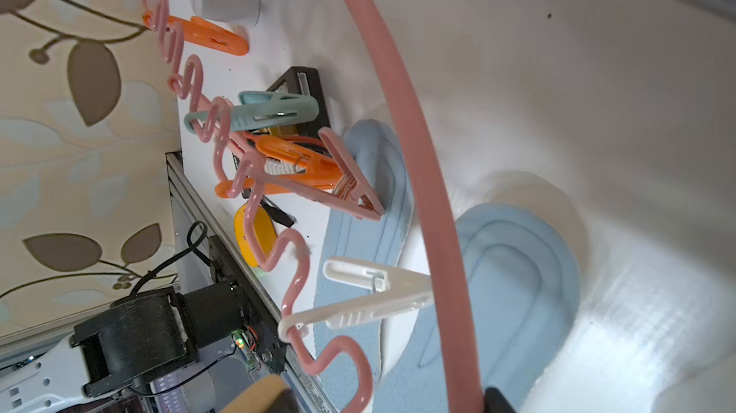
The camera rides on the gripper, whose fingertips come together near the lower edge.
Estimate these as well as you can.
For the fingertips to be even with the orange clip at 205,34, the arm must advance 238 millimetres.
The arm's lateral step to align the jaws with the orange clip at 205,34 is 146 millimetres left.
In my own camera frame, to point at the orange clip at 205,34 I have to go up.
